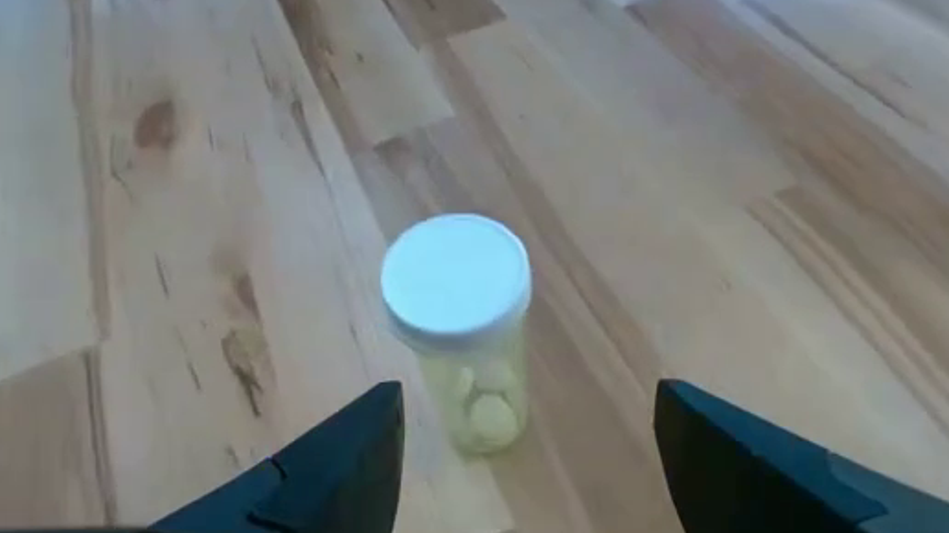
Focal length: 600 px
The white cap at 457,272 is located 28 mm from the end effector's fingertips.
